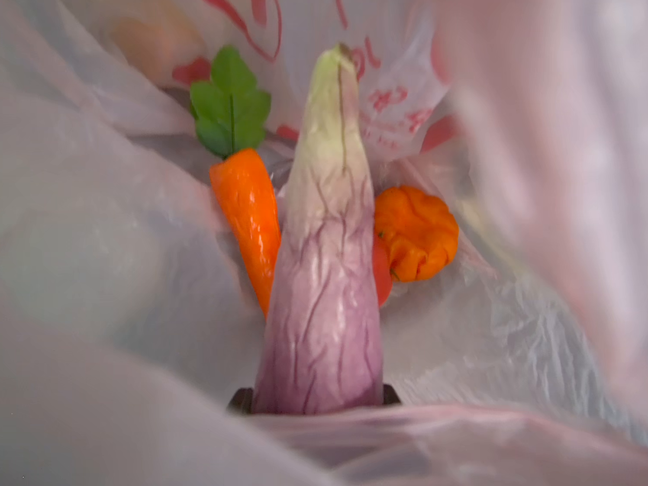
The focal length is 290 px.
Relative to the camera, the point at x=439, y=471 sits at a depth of 6.9 cm.
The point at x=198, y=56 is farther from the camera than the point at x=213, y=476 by 13.0 cm.
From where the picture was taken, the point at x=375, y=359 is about 7.5 cm away.
